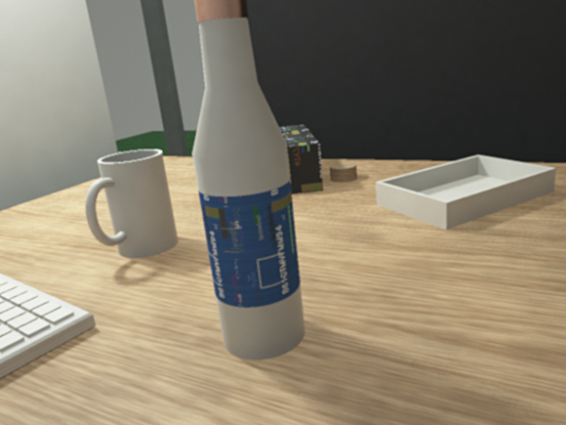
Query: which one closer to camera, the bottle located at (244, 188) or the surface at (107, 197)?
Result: The bottle located at (244, 188)
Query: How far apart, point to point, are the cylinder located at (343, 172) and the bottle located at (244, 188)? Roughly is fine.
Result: 0.44 m
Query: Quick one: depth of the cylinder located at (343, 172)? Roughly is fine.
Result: 0.69 m
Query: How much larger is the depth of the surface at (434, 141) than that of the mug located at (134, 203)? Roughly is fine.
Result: 0.50 m
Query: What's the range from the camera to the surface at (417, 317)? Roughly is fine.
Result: 0.34 m
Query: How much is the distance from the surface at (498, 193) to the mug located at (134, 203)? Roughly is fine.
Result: 0.40 m
